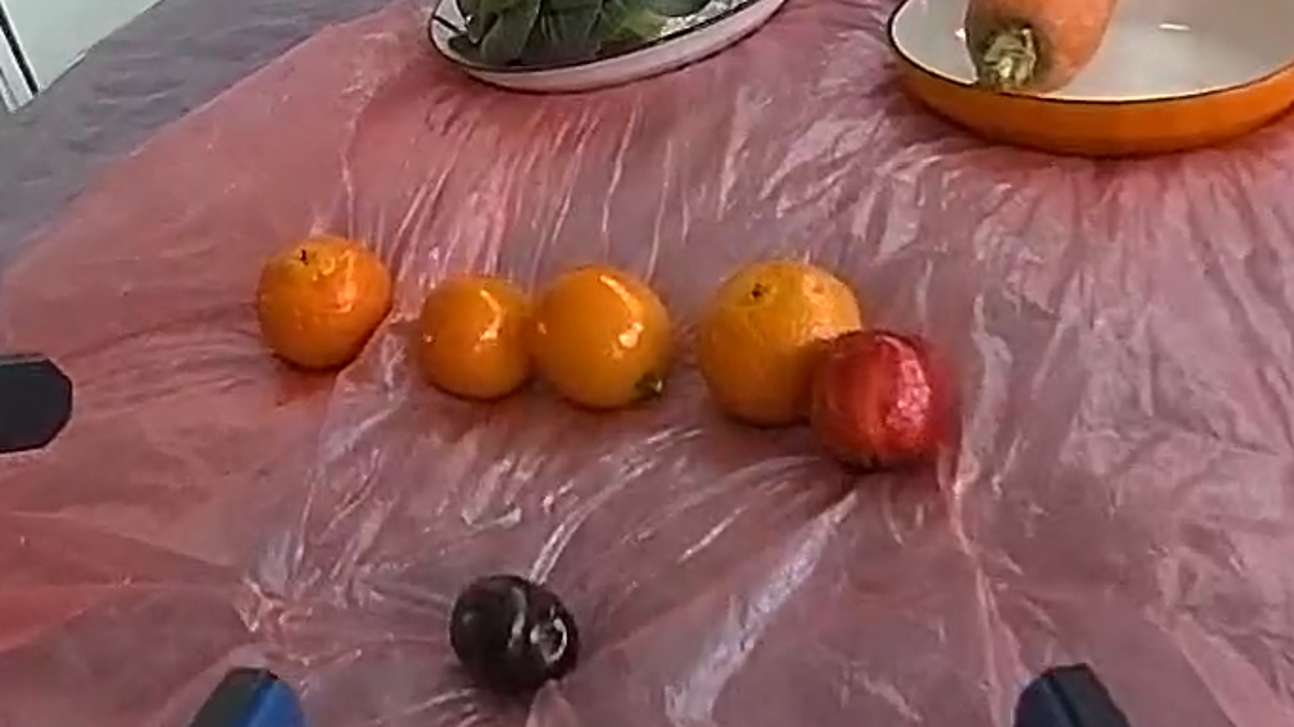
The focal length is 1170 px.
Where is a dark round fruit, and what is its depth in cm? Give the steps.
Pixel: (509, 627)
Edges: (484, 578), (539, 688)
Apparent size = sqrt((539 - 484)^2 + (688 - 578)^2) = 123 px
Actual size: about 2.7 cm
Distance = focal length * actual size / apparent size = 1170 * 2.7 / 123 = 25.7 cm
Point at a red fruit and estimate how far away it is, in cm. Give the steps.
Pixel: (877, 389)
Edges: (811, 399), (953, 399)
Apparent size = 953 - 811 = 142 px
Actual size: about 3.4 cm
Distance = focal length * actual size / apparent size = 1170 * 3.4 / 142 = 28.0 cm
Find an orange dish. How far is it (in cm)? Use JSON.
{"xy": [1213, 48], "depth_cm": 39.5}
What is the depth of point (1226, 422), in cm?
24.9
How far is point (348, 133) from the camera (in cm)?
45.6
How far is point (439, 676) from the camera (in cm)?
25.9
